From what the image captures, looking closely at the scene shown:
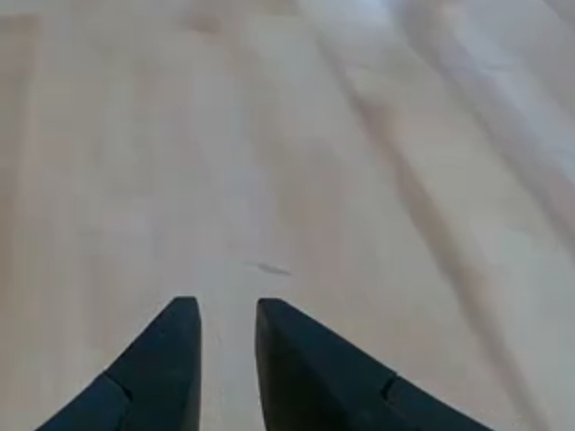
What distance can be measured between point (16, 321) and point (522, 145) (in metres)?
0.207

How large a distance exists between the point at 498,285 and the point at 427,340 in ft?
0.117

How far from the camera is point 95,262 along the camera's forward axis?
0.619 ft

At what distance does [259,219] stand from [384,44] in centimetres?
14.3

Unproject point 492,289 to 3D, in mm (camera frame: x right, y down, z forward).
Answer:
(63, 23, 209)

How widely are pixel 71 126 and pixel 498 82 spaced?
19.4 cm

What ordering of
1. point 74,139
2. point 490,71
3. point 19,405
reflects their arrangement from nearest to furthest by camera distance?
point 19,405
point 74,139
point 490,71

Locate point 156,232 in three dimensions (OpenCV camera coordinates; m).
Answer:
(-0.044, 0.006, 0.202)

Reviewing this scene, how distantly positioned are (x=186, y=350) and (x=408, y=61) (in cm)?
25.1

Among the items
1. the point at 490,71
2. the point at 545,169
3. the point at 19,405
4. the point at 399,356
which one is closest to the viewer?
the point at 19,405

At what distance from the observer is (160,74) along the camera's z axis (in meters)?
0.270

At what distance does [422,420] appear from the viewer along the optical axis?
0.068 m

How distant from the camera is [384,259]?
21.1 centimetres

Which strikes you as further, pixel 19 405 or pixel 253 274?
pixel 253 274

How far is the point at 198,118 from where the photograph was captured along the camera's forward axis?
0.821 feet

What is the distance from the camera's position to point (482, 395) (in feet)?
0.591

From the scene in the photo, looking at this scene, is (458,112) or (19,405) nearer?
(19,405)

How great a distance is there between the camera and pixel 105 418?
62mm

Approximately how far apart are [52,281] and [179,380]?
0.123 metres

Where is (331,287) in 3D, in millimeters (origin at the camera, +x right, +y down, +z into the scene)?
(12, 22, 198)

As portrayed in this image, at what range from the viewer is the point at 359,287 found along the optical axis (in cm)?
20.0

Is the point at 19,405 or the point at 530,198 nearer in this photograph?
the point at 19,405

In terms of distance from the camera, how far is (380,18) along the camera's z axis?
0.335m
